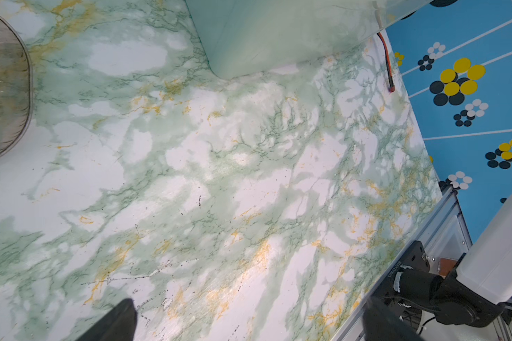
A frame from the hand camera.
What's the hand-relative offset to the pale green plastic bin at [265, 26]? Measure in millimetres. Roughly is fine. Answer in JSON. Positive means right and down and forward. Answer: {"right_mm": 19, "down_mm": -109, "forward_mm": 192}
